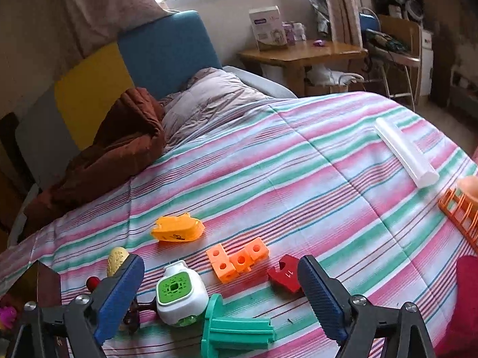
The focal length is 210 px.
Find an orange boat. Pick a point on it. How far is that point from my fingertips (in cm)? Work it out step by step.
Where the fingertips would meet: at (221, 255), depth ≈ 12.9 cm
Orange boat: at (178, 228), depth ≈ 25.3 cm
Ahead = object depth − fingertip depth = 25.3 − 12.9 = 12.4 cm
Right of the fingertips ≈ -5.3 cm
Down from the fingertips ≈ 0.2 cm
Straight-line distance = √(ahead² + right² + down²) = √(12.4² + (-5.3)² + 0.2²) = 13.5 cm
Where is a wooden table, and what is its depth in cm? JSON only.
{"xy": [303, 53], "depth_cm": 67.3}
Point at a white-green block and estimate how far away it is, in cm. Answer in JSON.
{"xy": [179, 294], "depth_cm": 17.4}
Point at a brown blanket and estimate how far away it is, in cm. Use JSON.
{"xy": [110, 161], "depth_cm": 36.7}
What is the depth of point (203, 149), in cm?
39.4
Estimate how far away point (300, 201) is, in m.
0.26
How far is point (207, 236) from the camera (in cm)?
26.5
